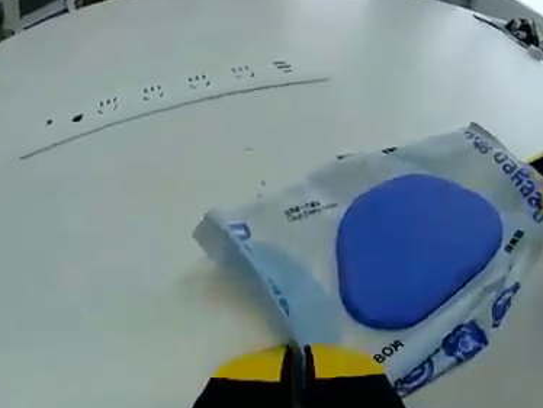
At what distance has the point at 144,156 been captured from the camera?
196mm

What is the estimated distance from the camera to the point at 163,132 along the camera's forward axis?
21.3cm

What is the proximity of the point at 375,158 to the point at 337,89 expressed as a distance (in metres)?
0.116

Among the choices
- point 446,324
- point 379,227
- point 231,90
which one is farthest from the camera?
point 231,90

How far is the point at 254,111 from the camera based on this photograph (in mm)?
234

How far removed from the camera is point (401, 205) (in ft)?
0.517

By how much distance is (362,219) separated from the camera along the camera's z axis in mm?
152

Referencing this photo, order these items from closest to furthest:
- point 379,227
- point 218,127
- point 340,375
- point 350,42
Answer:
point 340,375, point 379,227, point 218,127, point 350,42

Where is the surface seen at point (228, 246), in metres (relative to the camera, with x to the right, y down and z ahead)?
(-0.019, 0.019, 0.136)

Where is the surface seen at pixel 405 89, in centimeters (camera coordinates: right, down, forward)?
(13.8, -12.2, 28.3)

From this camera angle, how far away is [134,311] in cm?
13.0

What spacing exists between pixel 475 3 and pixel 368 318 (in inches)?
100.27

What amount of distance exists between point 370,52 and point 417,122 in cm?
15.2

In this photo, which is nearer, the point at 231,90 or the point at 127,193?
the point at 127,193

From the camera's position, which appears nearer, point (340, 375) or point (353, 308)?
point (340, 375)

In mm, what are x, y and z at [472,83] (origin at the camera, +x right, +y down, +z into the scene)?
(271, -169, 330)

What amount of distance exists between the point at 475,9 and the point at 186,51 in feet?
7.818

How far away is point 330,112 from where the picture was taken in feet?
0.783

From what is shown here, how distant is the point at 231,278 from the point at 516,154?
292 mm

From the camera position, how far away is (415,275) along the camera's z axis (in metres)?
0.133

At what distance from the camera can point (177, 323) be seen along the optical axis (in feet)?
0.422

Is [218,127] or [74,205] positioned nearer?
[74,205]

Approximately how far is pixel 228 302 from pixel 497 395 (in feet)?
0.488
